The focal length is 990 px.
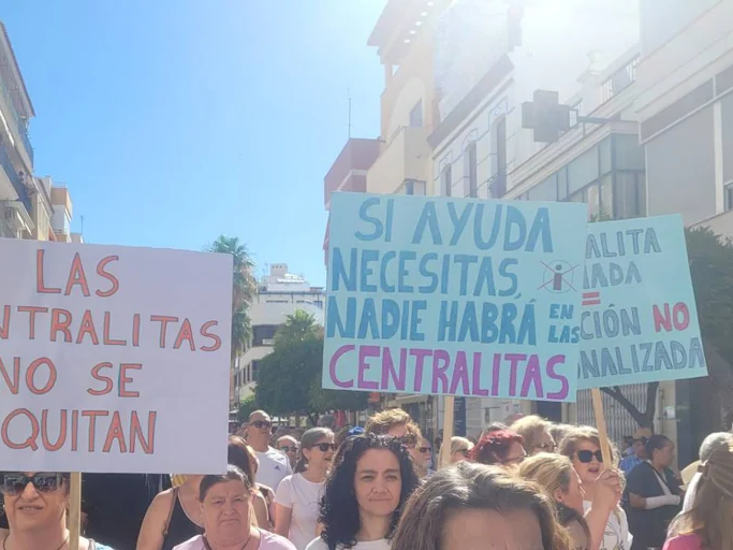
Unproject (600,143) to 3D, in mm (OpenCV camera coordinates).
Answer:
(4885, -2749, 20922)

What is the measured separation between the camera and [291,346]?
51.3 meters

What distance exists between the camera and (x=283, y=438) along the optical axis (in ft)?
41.5

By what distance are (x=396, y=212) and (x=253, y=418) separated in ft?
13.7

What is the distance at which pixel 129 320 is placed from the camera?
12.2ft

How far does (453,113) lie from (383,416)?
27.4 metres

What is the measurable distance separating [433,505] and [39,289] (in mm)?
2066

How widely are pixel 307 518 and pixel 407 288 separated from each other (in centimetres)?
147

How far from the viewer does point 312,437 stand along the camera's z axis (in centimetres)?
639

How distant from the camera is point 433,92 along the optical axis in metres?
36.6

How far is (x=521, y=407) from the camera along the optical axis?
79.0 feet

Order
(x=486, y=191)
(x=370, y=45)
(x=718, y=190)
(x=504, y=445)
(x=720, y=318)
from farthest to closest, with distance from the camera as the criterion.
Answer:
(x=370, y=45)
(x=486, y=191)
(x=718, y=190)
(x=720, y=318)
(x=504, y=445)

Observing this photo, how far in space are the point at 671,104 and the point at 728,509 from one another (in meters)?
16.6

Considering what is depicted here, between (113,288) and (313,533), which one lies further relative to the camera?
(313,533)

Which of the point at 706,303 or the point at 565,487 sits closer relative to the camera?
the point at 565,487

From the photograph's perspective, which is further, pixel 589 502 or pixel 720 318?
pixel 720 318

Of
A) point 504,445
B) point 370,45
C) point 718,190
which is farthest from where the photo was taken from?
point 370,45

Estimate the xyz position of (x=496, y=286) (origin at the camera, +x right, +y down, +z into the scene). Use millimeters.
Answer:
(669, 58, 5147)

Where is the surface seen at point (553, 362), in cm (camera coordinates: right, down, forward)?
(95, 45, 510)

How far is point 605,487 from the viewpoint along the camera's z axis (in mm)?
4249

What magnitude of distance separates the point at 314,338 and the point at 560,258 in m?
46.6

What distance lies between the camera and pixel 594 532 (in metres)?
4.17

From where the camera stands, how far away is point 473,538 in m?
2.09
